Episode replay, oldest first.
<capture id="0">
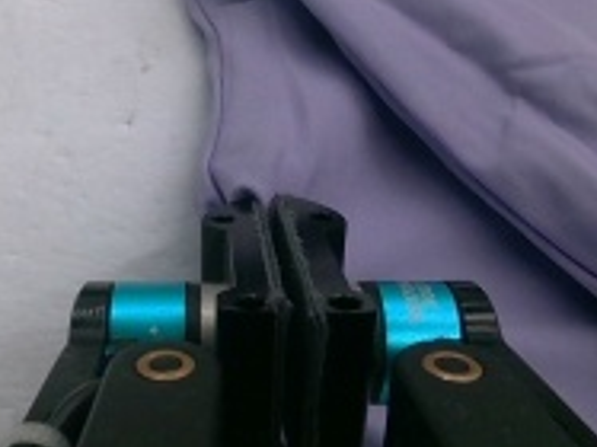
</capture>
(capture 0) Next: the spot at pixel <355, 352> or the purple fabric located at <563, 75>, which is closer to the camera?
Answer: The spot at pixel <355, 352>
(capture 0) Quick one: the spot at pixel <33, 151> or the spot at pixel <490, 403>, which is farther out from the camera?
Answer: The spot at pixel <33, 151>
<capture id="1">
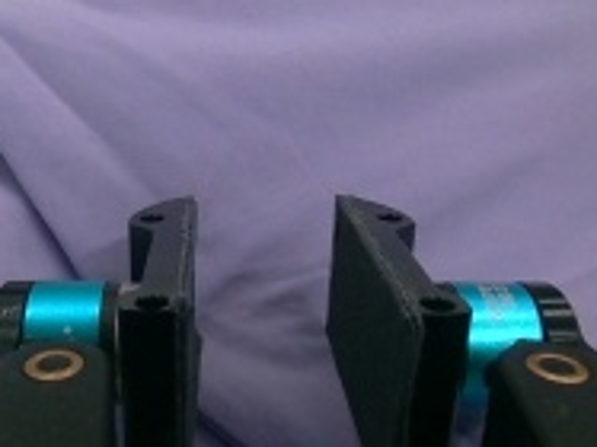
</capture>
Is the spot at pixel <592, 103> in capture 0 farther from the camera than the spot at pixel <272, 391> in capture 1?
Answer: Yep
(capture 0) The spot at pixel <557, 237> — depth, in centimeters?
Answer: 11.2 cm
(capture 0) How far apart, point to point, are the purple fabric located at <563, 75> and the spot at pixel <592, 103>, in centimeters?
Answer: 0.7 cm
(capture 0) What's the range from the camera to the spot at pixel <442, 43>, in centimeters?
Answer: 13.6 cm
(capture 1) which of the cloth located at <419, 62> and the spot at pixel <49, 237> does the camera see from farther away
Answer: The cloth located at <419, 62>
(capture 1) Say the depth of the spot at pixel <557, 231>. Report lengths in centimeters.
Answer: 12.6 cm
